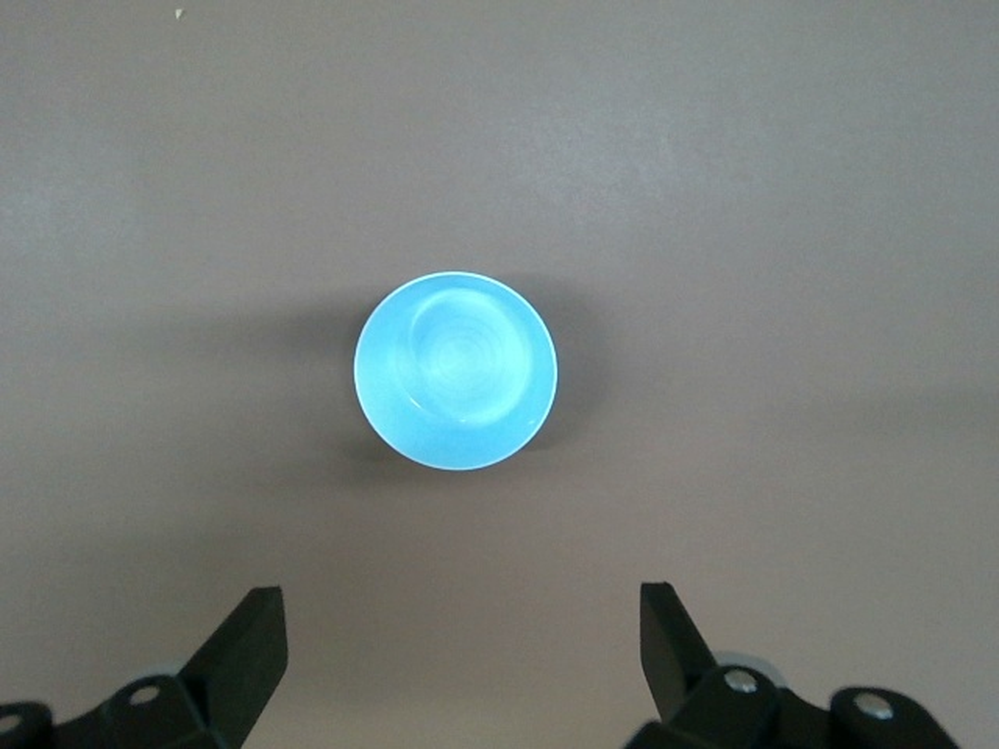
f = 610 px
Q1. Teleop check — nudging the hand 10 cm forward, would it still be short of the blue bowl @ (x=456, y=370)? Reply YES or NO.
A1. YES

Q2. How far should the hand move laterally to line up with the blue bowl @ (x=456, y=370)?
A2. Roughly 18 mm left for the blue bowl @ (x=456, y=370).

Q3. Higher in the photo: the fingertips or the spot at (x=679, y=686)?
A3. The fingertips are higher in the photo.

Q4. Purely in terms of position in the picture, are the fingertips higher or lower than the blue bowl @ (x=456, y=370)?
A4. The fingertips are lower in the picture.

